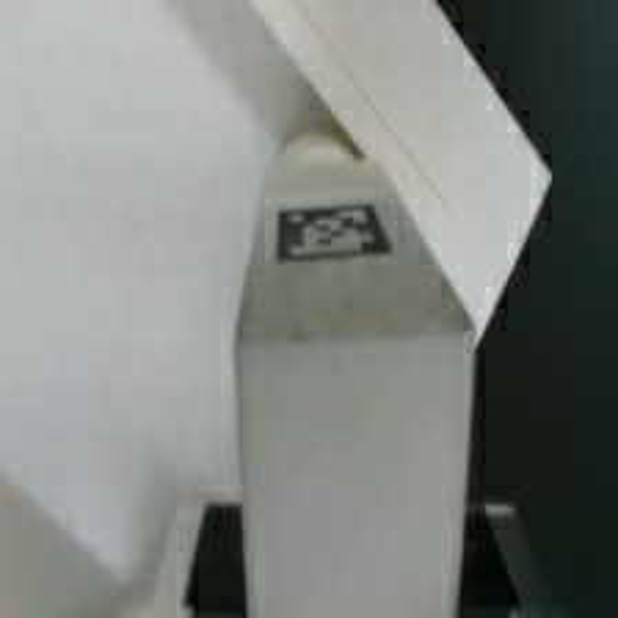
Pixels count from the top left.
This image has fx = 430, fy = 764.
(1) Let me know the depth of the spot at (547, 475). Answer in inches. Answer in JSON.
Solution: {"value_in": 6.6}
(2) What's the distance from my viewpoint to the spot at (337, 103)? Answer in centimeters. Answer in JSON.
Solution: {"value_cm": 11.2}
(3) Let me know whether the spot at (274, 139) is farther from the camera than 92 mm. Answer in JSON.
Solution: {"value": true}
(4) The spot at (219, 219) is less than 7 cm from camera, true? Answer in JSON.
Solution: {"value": false}
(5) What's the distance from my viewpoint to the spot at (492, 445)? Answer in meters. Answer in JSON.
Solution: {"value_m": 0.164}
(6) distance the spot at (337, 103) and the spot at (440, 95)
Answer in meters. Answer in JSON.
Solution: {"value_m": 0.027}
